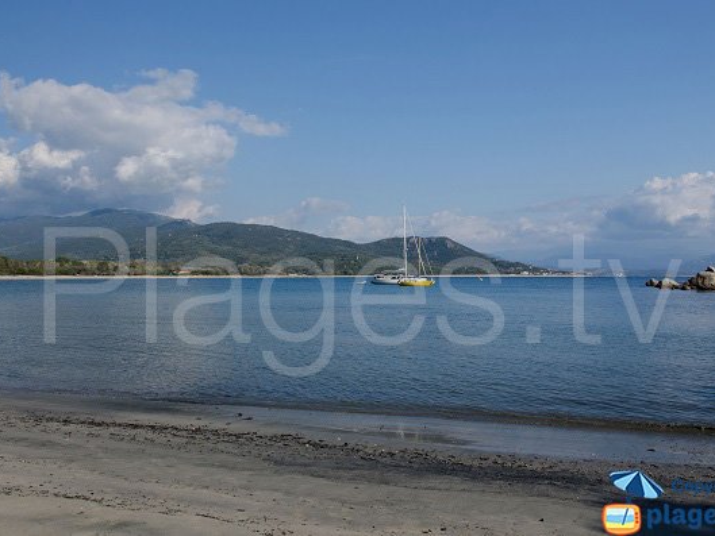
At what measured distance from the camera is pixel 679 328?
205 ft

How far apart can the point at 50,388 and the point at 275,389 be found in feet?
34.1

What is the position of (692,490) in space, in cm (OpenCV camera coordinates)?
(782, 521, 1470)

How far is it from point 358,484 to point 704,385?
2342cm

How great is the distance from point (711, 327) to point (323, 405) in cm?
5345

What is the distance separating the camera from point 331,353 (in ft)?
140

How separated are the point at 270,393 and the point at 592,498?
1712 cm

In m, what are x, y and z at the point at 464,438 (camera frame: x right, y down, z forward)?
(3.42, 5.47, 20.21)

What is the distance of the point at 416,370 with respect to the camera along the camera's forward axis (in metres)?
35.2

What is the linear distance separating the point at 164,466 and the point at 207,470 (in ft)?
4.02

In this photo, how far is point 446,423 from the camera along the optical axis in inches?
894

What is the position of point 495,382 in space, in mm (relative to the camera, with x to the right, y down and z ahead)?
(6817, 5691, 31178)

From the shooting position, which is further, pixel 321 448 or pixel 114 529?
pixel 321 448

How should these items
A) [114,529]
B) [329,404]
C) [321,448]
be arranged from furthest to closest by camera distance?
[329,404] → [321,448] → [114,529]

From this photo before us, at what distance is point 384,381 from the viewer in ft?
104

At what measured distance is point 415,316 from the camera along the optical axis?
7899cm

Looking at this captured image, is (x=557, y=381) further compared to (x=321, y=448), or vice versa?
(x=557, y=381)

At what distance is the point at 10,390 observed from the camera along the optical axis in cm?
2848

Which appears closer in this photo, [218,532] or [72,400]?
[218,532]

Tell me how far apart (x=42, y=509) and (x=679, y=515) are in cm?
1224

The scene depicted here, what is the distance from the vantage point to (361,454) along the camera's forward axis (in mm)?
17670

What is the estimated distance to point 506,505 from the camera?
42.9 feet

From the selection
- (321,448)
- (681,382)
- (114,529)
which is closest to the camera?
(114,529)
